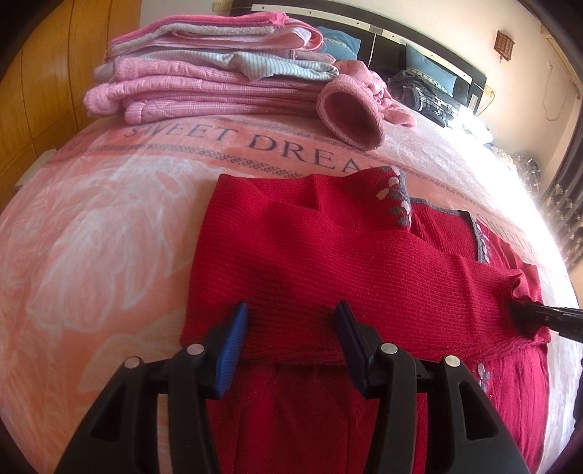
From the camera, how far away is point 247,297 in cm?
12.1

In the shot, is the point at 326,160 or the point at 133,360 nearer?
the point at 133,360

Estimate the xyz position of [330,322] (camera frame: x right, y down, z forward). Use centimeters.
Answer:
(2.2, 4.1, 11.8)

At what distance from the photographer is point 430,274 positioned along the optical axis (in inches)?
6.05

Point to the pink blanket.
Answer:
(91, 237)

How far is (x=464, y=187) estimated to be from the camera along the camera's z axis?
0.343m

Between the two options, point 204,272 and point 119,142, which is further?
point 119,142

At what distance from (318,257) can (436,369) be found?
98 mm

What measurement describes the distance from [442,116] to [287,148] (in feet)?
3.736

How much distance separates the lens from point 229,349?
8.0 centimetres

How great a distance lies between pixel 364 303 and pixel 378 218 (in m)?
0.096

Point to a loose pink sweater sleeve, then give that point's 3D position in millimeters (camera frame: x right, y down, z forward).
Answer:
[350,117], at (88, -194, 282)

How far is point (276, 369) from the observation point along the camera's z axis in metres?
0.107

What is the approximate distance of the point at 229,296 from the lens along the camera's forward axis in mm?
119

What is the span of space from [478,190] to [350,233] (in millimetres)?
449

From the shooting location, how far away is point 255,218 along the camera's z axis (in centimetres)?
16.2

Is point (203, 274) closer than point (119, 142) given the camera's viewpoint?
Yes

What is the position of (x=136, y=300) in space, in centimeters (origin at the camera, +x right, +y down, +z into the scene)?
(-9.9, 3.3, 11.6)

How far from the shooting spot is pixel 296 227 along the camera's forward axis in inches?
6.34
